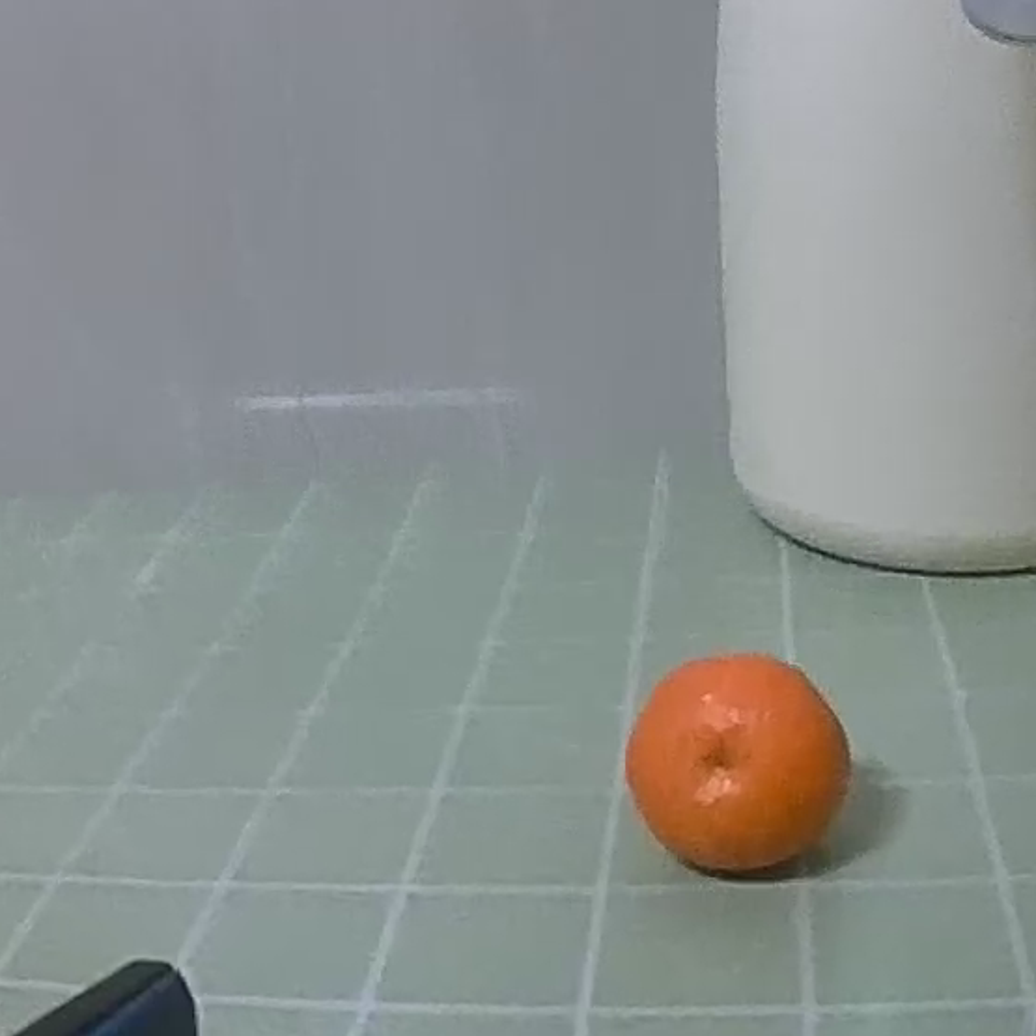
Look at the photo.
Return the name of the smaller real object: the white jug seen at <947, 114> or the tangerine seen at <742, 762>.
tangerine
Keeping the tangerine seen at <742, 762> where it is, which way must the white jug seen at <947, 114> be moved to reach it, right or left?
left
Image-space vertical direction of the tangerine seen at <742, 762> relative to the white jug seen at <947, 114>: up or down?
down
